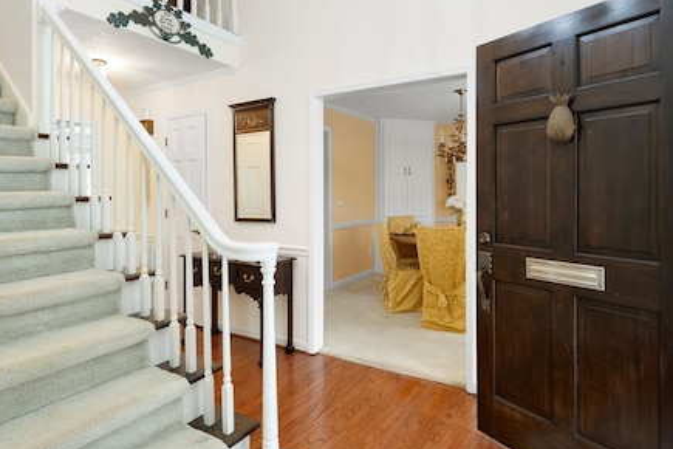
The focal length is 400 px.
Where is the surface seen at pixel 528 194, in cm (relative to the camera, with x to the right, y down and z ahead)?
(93, -15, 187)

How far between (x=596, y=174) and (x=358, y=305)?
10.8 ft

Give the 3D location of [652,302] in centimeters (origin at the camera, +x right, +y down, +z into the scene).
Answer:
(121, 29, 150)

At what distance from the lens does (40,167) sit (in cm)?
231

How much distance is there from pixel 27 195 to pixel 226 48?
2058mm

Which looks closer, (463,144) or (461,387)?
(461,387)

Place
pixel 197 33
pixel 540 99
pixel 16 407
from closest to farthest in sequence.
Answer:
pixel 16 407, pixel 540 99, pixel 197 33

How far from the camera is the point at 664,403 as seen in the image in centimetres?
150

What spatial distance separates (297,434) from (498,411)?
107 cm

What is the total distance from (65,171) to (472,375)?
9.00ft

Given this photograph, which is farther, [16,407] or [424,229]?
[424,229]

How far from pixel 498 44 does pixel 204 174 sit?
2.91 meters

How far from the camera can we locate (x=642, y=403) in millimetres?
1571

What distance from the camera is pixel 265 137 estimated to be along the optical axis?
343 centimetres

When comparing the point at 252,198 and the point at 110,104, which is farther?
the point at 252,198

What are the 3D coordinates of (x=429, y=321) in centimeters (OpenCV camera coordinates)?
(89, 89, 384)

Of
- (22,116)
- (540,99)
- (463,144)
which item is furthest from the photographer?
(463,144)

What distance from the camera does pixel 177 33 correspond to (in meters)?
3.09

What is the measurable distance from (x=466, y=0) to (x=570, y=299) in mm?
1908

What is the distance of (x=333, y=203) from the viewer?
17.5 feet

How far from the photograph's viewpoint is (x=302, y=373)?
3.01 metres

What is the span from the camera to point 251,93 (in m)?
3.50

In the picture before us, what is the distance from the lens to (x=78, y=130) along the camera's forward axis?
2.42 metres
